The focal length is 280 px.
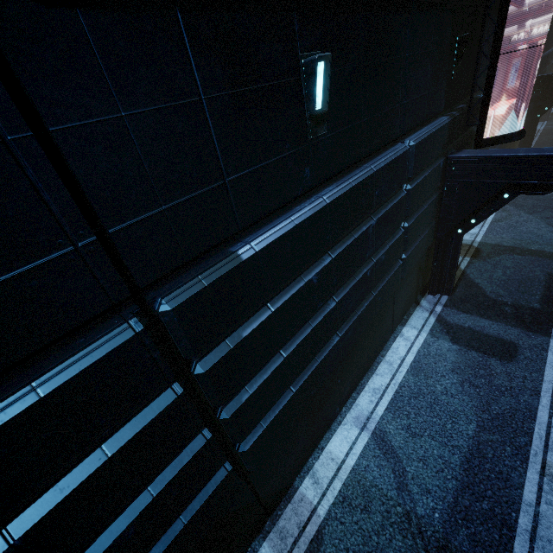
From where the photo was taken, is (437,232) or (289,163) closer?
(289,163)

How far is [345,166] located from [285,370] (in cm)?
343

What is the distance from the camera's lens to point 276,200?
11.7ft

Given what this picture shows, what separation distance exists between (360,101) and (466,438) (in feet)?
24.3

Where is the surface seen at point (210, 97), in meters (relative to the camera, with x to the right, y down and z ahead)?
(-0.62, -1.67, 2.58)

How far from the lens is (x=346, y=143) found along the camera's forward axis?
4375mm

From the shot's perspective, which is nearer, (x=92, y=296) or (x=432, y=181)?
(x=92, y=296)

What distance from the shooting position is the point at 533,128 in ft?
62.2

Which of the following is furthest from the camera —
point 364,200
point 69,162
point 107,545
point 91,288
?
point 364,200

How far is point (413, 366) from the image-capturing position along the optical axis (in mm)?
8078

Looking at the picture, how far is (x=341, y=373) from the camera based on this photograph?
672cm

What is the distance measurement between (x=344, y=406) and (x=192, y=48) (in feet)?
26.0

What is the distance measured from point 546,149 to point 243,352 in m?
8.51

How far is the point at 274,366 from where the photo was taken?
414 centimetres

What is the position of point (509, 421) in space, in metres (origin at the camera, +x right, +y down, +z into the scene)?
(5.44, 3.38, 6.46)

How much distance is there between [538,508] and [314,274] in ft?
20.5

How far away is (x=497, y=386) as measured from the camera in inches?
282

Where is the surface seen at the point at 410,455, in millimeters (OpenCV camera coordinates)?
(3050, 4070, 6277)

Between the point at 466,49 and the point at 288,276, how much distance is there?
7909 millimetres

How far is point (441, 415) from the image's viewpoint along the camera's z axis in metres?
6.85

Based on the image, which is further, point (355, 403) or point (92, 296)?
point (355, 403)

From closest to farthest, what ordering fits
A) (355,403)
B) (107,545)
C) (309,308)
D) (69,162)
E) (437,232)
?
1. (69,162)
2. (107,545)
3. (309,308)
4. (355,403)
5. (437,232)

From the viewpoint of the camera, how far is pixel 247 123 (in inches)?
116
